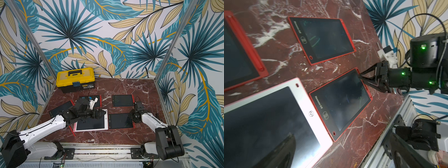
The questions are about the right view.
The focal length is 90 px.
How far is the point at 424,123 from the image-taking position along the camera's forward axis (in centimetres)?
31.4

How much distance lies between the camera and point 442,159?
526 mm

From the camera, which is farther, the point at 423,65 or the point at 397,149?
the point at 423,65

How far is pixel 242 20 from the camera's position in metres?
0.221

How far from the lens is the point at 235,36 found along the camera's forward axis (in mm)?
205

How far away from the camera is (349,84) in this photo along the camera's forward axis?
0.337 m

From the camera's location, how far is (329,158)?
24.2cm

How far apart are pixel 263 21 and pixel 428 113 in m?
0.868

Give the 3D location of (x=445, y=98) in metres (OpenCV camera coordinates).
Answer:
(0.587, 0.072, 0.460)

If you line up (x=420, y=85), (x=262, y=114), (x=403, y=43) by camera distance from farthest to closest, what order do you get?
(x=403, y=43) → (x=420, y=85) → (x=262, y=114)

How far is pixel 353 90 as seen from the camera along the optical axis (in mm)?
341

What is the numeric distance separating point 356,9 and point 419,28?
341 mm

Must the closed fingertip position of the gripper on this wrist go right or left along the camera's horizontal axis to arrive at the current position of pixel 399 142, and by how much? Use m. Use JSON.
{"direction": "right", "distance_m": 0.047}

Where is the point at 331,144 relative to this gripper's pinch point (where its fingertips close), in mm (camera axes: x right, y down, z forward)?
(-16, 101, 156)

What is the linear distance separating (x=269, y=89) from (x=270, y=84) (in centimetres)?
1.4

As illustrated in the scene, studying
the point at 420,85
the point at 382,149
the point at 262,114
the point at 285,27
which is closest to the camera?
the point at 262,114

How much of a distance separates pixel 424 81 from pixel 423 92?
17.09 inches

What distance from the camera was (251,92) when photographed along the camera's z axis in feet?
0.653

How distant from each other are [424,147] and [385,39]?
1.817 ft

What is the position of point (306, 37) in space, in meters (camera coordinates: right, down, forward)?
(-0.087, -0.133, 0.291)

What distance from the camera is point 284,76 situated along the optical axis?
0.237 m

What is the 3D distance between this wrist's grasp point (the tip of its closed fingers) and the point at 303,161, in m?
0.175

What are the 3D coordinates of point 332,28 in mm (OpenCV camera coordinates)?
(-13, -196, 359)

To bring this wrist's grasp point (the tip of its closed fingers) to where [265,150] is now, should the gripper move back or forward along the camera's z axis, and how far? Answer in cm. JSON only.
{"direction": "forward", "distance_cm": 9.0}

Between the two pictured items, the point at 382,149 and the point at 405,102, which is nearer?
the point at 382,149

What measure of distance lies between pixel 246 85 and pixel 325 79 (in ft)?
0.564

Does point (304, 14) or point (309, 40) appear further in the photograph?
point (304, 14)
